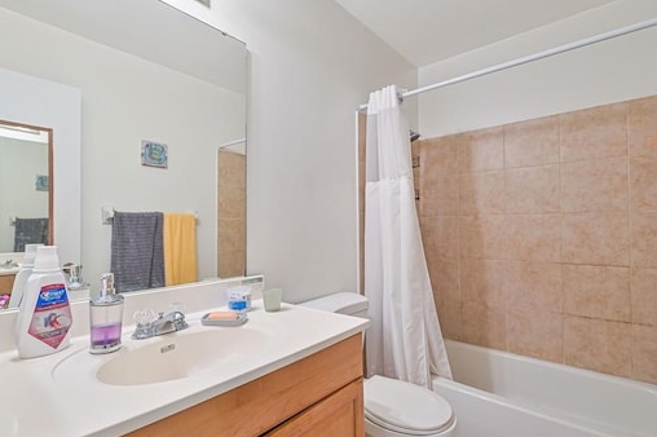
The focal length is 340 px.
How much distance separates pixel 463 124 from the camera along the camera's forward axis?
2305mm

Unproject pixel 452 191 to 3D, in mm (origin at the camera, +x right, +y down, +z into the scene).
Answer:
(835, -173, 2324)

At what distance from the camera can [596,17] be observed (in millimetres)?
1900

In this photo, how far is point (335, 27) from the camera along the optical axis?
181 centimetres

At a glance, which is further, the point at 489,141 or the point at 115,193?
the point at 489,141

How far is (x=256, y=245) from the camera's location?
4.48 ft

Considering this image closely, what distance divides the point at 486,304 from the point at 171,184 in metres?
1.95

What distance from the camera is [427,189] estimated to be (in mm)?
2435

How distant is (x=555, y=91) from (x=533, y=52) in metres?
0.28

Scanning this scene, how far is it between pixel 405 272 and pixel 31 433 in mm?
1469

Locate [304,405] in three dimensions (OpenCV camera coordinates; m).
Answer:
(-0.06, 0.45, 0.80)

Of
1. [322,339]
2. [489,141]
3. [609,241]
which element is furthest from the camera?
[489,141]

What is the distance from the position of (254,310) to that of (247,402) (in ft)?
1.72

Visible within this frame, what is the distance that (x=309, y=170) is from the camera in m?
1.62

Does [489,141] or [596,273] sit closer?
[596,273]

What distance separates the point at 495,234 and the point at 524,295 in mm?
395

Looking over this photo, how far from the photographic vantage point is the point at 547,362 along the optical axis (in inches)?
75.2

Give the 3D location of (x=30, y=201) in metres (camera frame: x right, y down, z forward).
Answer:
(-0.77, -0.04, 0.86)

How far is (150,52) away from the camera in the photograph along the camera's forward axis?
1.12 m

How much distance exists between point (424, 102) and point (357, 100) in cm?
77

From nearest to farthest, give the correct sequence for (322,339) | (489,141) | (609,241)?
1. (322,339)
2. (609,241)
3. (489,141)

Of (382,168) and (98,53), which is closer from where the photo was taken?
(98,53)

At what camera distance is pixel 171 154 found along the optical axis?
3.78 ft
